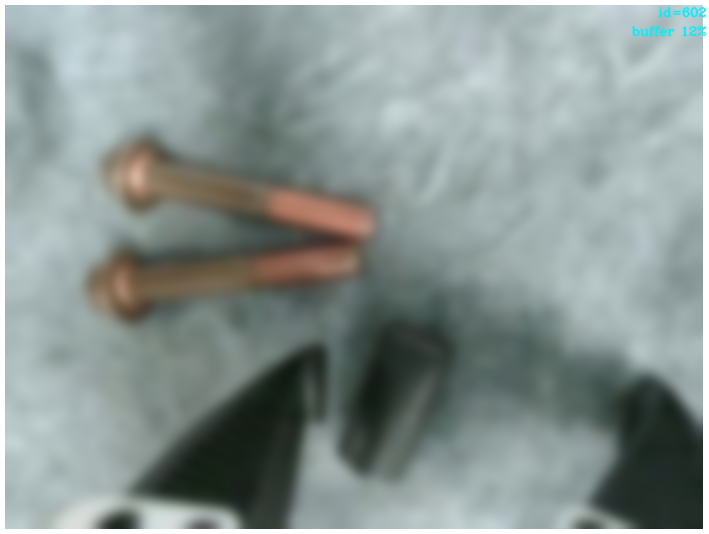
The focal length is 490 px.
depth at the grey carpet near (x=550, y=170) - 0.117 metres
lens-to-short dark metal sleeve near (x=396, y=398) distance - 0.119 metres
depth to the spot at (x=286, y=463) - 0.099 metres
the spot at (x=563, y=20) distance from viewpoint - 0.115 metres
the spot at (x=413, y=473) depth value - 0.129 metres
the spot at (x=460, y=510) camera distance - 0.126 metres
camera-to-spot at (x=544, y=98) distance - 0.117 metres
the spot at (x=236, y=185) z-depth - 0.132 metres
